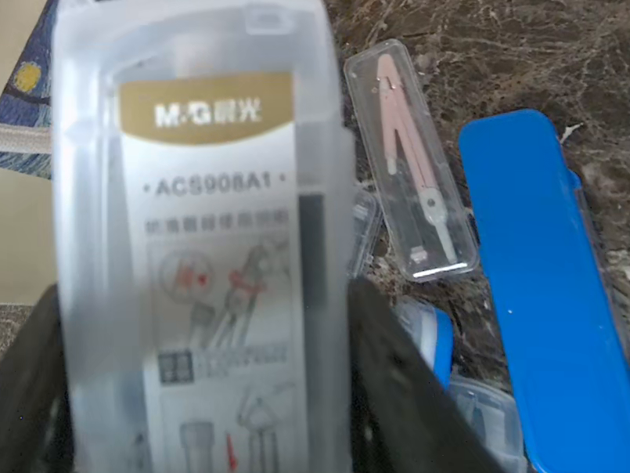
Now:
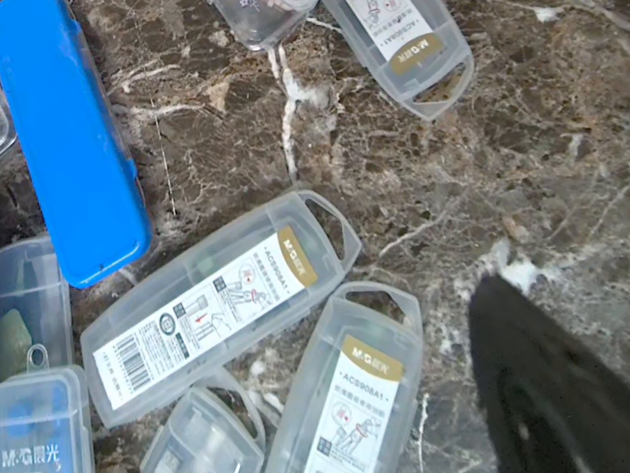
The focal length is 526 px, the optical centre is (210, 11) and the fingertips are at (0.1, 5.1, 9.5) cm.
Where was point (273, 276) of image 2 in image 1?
out of view
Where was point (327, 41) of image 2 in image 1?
out of view
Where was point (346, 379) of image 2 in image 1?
out of view
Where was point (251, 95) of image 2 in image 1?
out of view
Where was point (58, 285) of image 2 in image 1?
[513, 456]
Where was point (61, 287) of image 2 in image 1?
[518, 461]
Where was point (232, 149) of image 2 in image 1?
out of view
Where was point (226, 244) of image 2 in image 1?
out of view
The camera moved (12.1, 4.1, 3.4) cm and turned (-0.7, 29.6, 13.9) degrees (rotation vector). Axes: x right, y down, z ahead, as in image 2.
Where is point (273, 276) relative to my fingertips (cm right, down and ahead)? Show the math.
Match in image 1: out of view, so can't triangulate
Depth by eye ≈ 23.4 cm
Right of the camera ≈ 2.8 cm
Down from the camera ≈ 11.0 cm
From the fingertips = (right, down, depth) - fingertips = (2.8, 11.0, 23.4) - (0.1, 5.1, 9.5) = (2.7, 5.9, 13.9) cm
Is that point where the fingertips would close? no
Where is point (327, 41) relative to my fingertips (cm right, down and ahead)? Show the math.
Match in image 1: out of view, so can't triangulate
Depth by eye ≈ 27.1 cm
Right of the camera = (x - centre x) · depth / focal length = (327 - 210) · 27.1 / 526 = 6.0 cm
Down from the camera = (y - centre y) · depth / focal length = (41 - 11) · 27.1 / 526 = 1.5 cm
From the fingertips = (right, down, depth) - fingertips = (6.0, 1.5, 27.1) - (0.1, 5.1, 9.5) = (5.9, -3.6, 17.6) cm
Is that point where the fingertips would close? no
